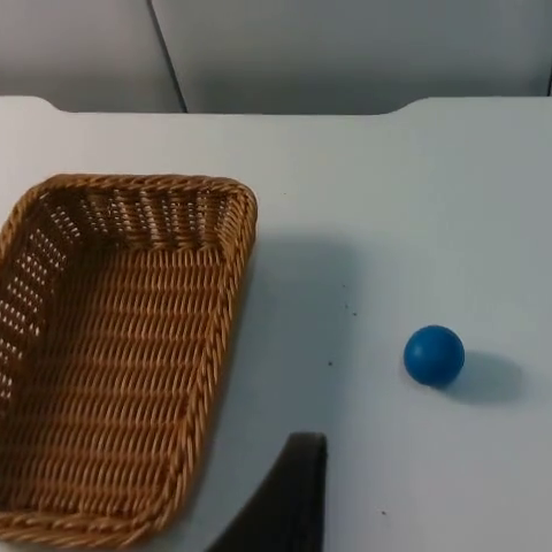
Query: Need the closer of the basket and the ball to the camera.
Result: the ball
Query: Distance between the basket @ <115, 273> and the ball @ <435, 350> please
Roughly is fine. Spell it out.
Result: eleven inches
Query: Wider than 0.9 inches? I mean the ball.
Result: yes
